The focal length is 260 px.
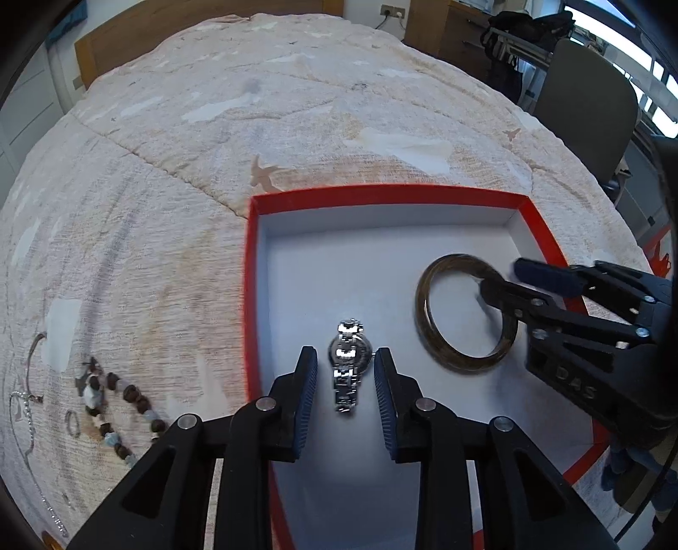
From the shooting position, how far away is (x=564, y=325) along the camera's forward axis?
3.25 inches

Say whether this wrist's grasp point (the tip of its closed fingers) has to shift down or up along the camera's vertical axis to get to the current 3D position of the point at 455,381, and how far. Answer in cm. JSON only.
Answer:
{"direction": "down", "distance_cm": 1.9}

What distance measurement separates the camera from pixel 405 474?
109 mm

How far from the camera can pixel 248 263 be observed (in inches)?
4.65

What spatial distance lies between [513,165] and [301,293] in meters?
0.284

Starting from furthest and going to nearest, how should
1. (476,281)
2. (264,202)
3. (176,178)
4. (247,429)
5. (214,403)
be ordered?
(176,178) → (476,281) → (264,202) → (214,403) → (247,429)

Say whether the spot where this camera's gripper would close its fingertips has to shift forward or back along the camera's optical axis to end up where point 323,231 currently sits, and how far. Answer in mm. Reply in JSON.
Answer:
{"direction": "forward", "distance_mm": 31}

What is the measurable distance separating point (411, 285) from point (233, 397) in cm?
12.0

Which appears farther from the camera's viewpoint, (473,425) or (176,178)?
(176,178)

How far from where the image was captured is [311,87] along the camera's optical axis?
0.309 m

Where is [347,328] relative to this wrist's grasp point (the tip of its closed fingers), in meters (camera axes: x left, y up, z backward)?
(-0.002, 0.014, -0.001)

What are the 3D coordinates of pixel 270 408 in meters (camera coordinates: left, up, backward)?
(0.023, -0.037, -0.072)

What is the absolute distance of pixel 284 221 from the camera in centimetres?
15.0

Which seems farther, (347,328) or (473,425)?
(347,328)

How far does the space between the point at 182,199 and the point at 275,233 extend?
10.0cm

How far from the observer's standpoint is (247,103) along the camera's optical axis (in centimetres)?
27.1

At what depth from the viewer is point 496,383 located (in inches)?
5.25

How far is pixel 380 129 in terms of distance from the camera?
9.29 inches

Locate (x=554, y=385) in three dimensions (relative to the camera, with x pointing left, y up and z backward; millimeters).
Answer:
(-80, -37, -70)

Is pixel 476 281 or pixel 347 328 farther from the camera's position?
pixel 476 281

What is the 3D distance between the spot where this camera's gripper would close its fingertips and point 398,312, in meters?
0.042

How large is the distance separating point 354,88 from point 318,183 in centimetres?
26.9

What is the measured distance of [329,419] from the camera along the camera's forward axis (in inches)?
4.72

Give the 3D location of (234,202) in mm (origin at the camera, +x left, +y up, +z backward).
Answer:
(81, 64, -173)

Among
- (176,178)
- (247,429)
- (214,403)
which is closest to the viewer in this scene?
(247,429)

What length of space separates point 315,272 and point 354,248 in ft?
0.098

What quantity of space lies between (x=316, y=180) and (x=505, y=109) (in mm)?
422
